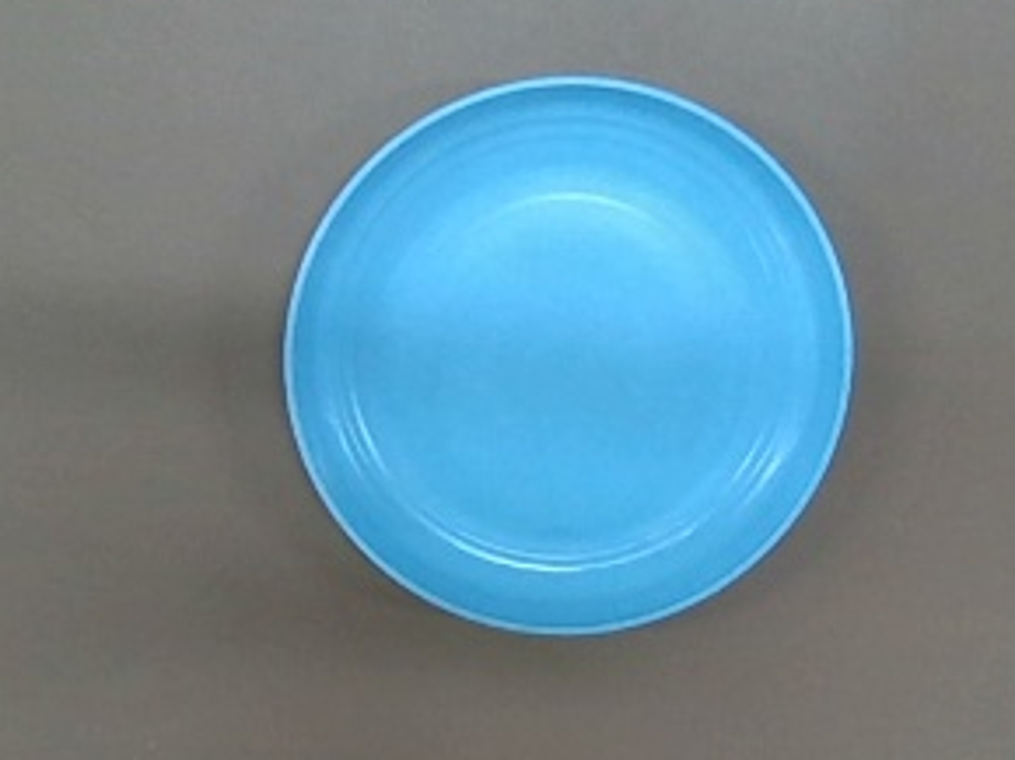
width of the blue plate at pixel (568, 355)? (in inches) Round it.
Answer:
~8 in
From the camera, how far is the blue plate at pixel (568, 355)? (in inches) Round it.
Answer:
~19 in
